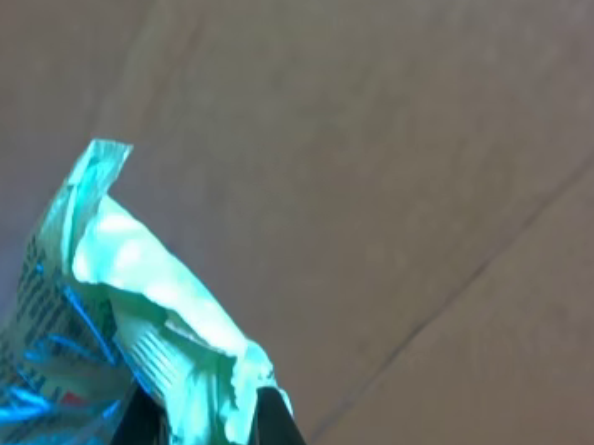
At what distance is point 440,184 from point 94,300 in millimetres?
138

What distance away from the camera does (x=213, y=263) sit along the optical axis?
19.7 cm

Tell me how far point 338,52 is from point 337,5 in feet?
0.05

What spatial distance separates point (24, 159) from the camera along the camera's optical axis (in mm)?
179

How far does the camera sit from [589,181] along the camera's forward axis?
0.654 feet

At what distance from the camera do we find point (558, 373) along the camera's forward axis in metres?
0.23

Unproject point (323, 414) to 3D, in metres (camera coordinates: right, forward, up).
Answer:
(0.011, 0.232, -0.081)

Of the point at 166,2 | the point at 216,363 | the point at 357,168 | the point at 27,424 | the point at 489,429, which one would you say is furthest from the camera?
the point at 489,429

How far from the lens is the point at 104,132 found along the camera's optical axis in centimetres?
17.7

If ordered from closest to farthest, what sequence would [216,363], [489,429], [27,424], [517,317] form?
[216,363] < [27,424] < [517,317] < [489,429]

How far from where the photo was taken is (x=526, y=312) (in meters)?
0.22

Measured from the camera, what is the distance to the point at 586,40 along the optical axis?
0.592ft

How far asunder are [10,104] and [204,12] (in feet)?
0.24

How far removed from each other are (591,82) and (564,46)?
0.02 meters

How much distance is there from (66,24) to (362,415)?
0.19 metres

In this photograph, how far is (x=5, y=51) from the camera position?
0.17 m

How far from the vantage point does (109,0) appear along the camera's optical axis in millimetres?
163

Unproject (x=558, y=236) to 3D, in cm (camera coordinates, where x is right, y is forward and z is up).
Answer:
(9.2, 20.7, -0.5)

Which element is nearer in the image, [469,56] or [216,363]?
[216,363]

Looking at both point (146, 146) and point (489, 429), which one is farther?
point (489, 429)

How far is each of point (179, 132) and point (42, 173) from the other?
0.05m

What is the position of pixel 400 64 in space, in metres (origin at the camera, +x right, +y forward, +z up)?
(0.032, 0.177, 0.050)

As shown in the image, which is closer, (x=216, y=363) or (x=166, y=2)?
(x=216, y=363)
